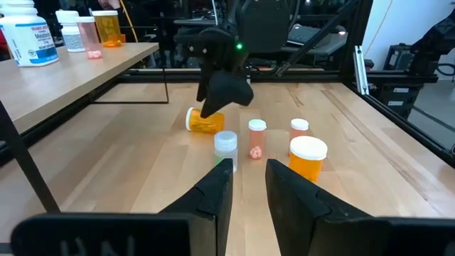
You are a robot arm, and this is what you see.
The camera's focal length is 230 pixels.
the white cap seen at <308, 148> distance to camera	28.1 centimeters.
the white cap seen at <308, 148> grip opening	4.4 centimeters.
